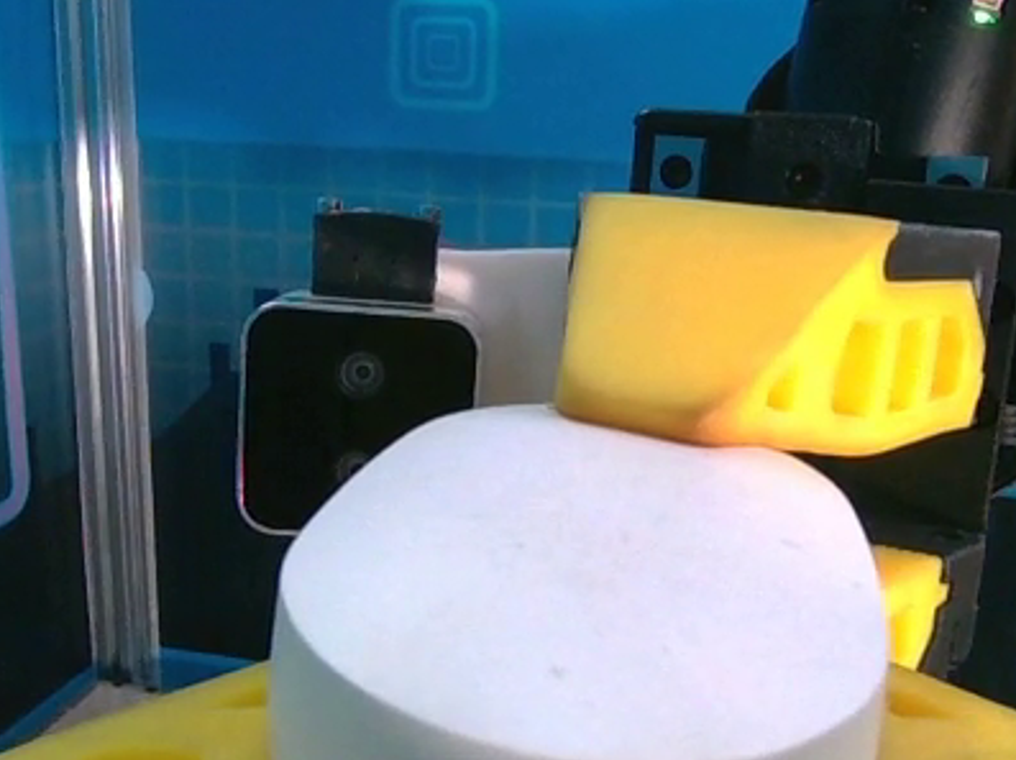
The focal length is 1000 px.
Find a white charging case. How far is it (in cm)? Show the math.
Location: (582, 679)
Endpoints: (272, 683), (884, 683)
Apparent size = 884 - 272 = 612 px
Real size ≈ 3.4 cm
Depth = focal length · real size / apparent size = 1000 · 3.4 / 612 = 5.6 cm
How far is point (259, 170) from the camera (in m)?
0.719
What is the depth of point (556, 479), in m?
0.076
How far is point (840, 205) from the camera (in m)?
0.156
